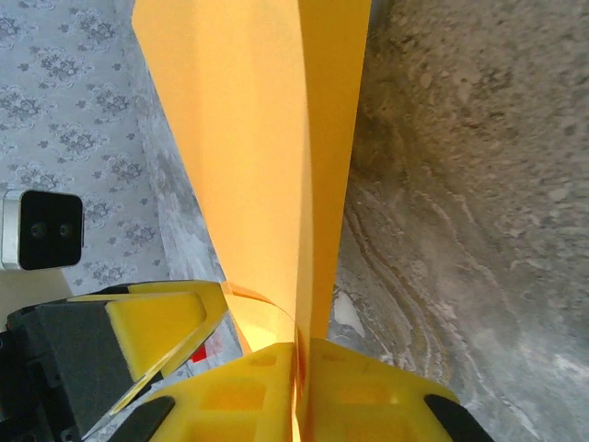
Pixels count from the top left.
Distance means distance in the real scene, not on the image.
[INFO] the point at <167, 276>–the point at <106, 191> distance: 18.5 cm
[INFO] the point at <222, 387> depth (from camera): 7.0 cm
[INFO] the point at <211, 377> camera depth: 7.1 cm
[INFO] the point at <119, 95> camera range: 59.8 cm
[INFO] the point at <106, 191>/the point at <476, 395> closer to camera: the point at <476, 395>
